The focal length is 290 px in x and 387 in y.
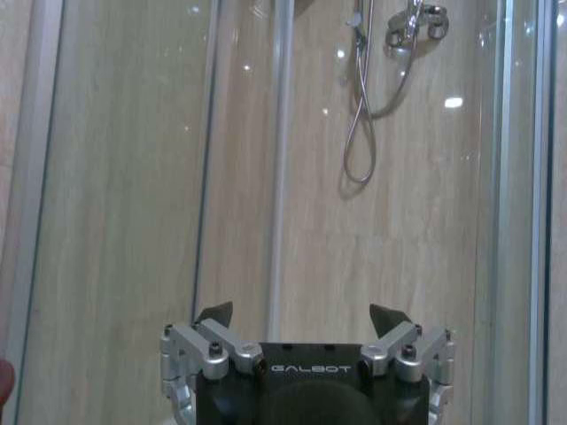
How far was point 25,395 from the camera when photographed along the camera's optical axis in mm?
537

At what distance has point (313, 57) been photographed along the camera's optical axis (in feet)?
4.167

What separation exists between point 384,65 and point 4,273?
1213mm

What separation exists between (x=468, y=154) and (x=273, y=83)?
2.648 ft

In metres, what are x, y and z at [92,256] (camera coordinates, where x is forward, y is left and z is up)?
(0.574, 0.390, -0.060)

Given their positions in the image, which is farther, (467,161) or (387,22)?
(387,22)

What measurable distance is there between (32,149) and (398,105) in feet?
3.589

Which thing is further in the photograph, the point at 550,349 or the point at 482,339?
the point at 482,339

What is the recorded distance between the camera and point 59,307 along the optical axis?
0.571m

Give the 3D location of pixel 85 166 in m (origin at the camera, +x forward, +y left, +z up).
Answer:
(0.598, 0.421, 0.077)

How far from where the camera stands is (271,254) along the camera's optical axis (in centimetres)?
123.6

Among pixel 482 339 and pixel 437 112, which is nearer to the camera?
pixel 482 339

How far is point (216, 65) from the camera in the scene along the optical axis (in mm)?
975

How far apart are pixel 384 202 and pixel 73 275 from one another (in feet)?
3.120

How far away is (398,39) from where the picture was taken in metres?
1.120

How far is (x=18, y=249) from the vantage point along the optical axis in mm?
545

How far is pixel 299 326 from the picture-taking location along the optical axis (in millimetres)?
1151
